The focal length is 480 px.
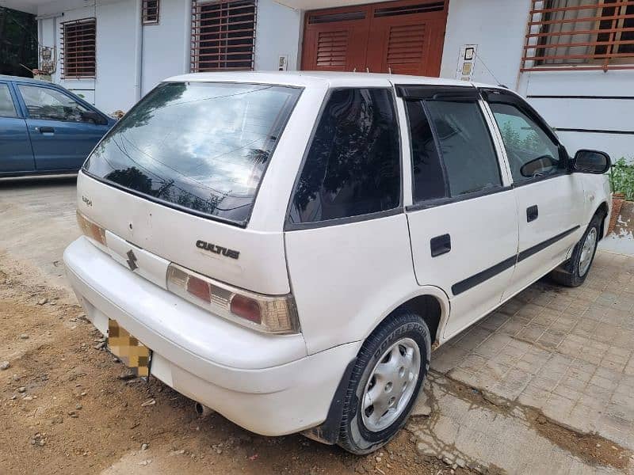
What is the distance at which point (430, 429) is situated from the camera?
238cm

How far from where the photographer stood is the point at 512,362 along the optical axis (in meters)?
3.04

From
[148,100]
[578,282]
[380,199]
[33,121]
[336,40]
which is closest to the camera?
[380,199]

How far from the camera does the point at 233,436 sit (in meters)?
2.24

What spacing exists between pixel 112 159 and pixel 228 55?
25.2 feet

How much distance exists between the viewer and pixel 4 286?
368 cm

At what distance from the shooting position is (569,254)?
396cm

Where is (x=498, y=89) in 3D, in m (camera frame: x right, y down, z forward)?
(1.13, -0.93, 2.98)

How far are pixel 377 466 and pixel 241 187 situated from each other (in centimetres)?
137

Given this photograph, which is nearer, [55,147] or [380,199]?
[380,199]

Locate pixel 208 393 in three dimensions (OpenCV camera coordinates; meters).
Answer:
(-0.40, 0.58, 1.77)

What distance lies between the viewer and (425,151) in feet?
7.44

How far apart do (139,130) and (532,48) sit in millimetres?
5328

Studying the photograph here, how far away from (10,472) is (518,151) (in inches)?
125

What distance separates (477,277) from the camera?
2545mm

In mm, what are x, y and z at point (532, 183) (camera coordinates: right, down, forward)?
(1359, -343, 3025)

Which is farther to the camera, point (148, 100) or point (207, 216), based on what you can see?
point (148, 100)

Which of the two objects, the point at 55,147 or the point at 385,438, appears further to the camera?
the point at 55,147

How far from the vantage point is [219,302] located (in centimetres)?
175

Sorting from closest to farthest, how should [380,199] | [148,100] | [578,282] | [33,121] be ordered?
[380,199]
[148,100]
[578,282]
[33,121]

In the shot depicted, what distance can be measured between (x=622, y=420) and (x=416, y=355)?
3.97 ft

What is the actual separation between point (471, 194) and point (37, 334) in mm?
2740

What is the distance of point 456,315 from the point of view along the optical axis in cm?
252
